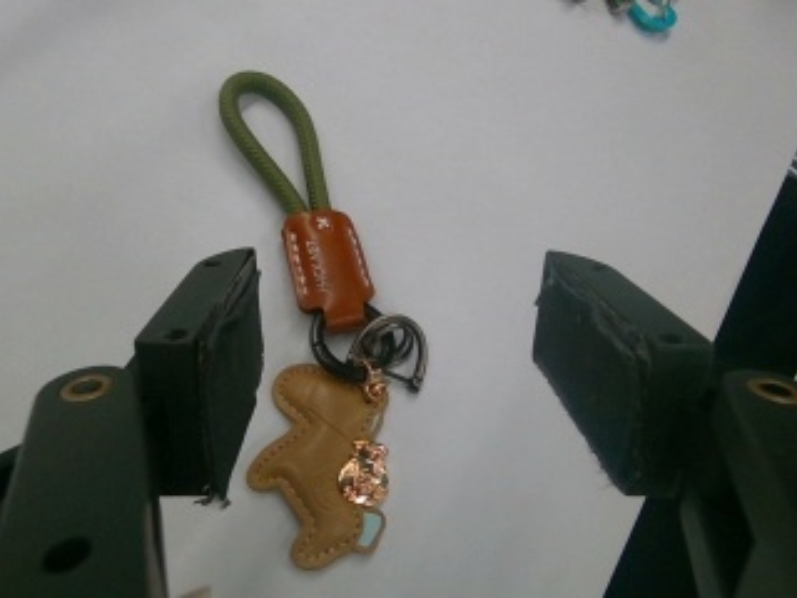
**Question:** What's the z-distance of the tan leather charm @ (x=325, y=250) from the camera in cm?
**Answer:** 17.3

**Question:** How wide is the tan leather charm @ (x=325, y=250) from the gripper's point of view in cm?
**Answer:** 2.4

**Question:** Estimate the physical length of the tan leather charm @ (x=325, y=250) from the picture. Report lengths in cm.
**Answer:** 4.0

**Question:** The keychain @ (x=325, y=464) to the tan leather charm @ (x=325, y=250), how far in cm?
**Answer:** 6.6

